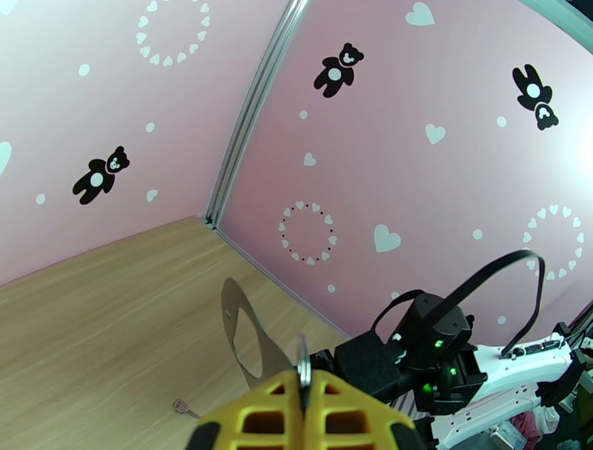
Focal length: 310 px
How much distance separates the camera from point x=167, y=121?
62.4 centimetres
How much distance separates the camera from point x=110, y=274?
58.1 centimetres
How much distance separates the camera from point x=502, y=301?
60.8 centimetres
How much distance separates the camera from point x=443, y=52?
55.8 centimetres
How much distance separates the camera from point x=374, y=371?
25.0 centimetres
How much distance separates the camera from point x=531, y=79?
46.6 centimetres
